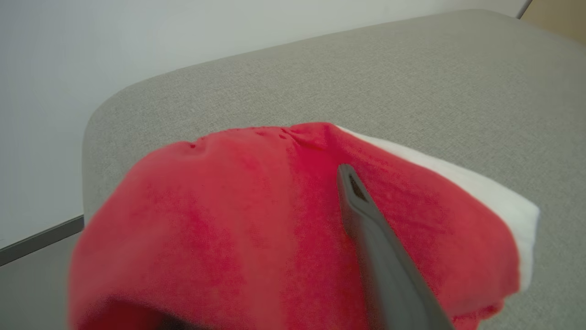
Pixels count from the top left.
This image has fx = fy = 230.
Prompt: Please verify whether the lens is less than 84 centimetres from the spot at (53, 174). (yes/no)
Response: yes

